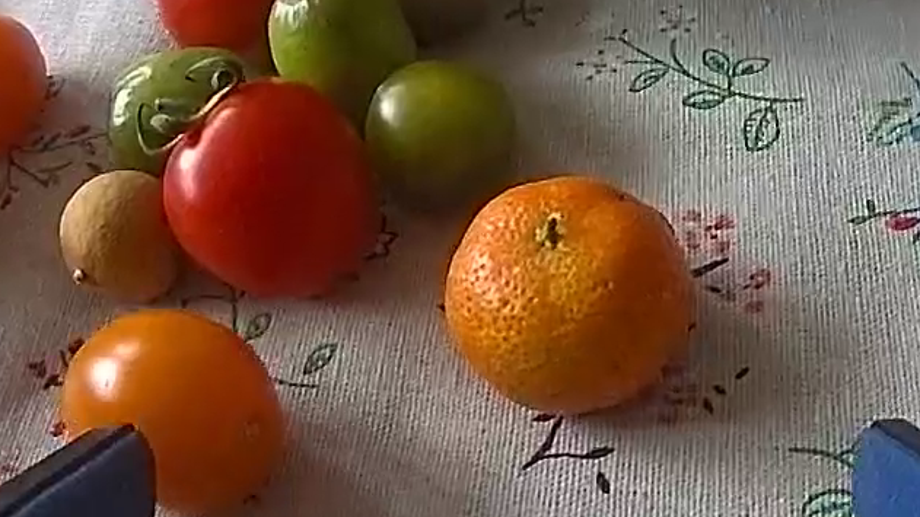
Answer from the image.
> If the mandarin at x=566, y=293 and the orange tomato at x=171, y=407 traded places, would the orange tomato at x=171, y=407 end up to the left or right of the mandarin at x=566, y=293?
right
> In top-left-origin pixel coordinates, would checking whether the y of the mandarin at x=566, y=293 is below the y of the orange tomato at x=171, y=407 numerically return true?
yes
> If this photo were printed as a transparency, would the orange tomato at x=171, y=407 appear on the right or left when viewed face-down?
right
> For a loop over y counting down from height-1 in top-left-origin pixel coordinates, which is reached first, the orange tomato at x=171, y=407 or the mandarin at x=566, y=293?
the orange tomato
